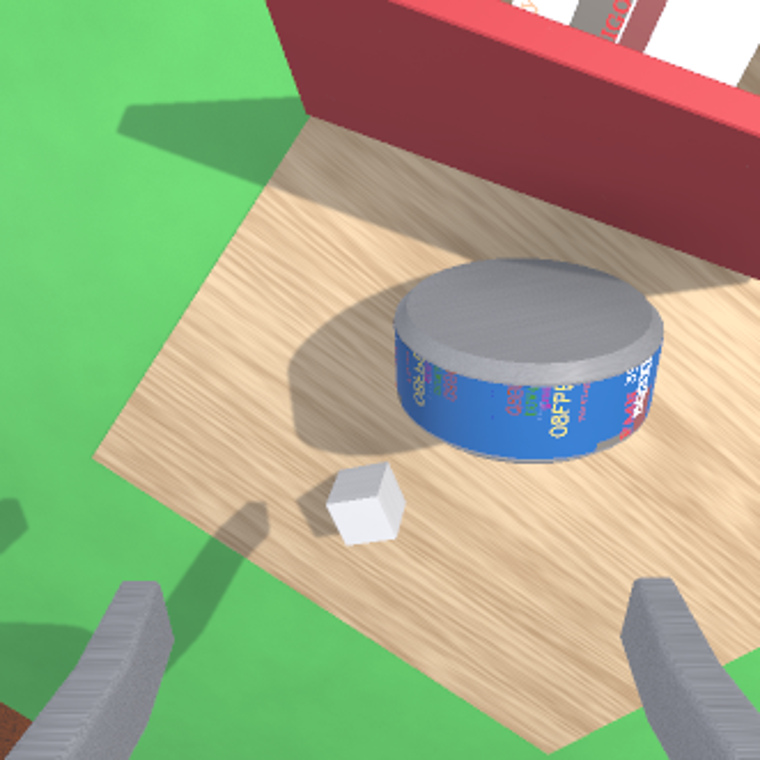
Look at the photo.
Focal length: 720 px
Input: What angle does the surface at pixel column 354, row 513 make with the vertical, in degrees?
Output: 89
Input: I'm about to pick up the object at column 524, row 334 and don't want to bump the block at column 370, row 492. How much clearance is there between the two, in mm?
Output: 72
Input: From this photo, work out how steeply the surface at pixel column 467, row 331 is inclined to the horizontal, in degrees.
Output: 90
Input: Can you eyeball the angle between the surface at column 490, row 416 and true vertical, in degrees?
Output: 79
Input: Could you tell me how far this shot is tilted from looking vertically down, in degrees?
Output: 34
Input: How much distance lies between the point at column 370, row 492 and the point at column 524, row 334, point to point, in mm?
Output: 128
